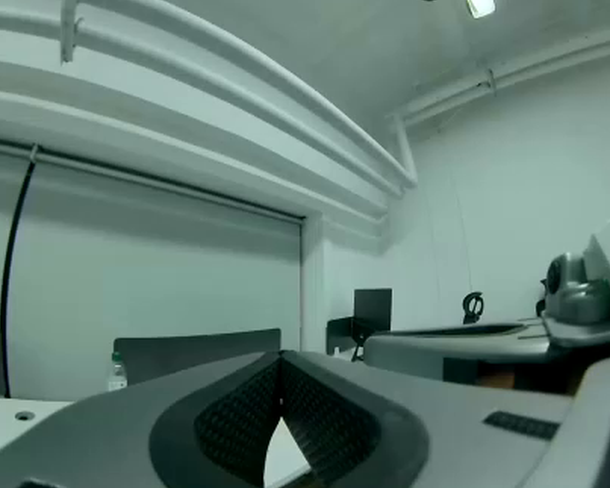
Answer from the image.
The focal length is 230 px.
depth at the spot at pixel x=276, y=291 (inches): 61.3
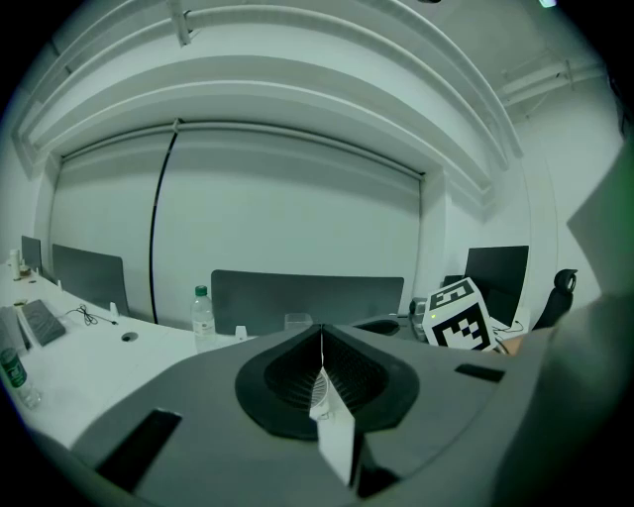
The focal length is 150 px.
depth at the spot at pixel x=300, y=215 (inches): 30.8
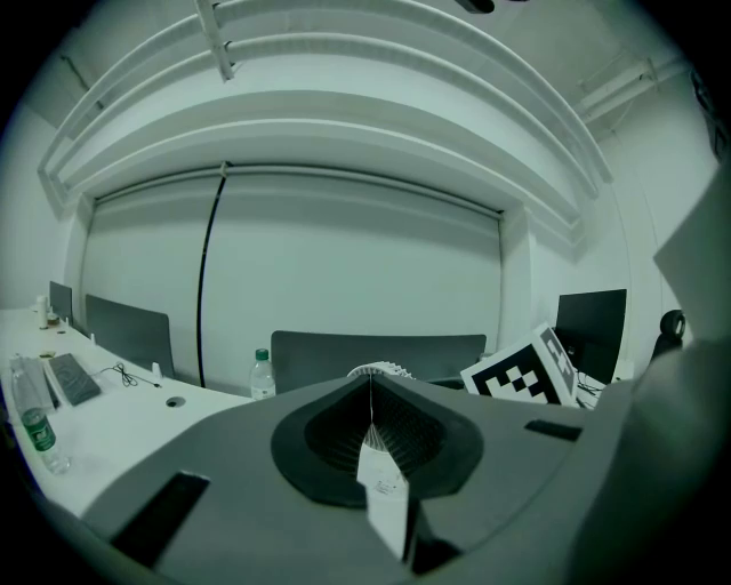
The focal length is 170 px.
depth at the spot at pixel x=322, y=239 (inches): 31.0
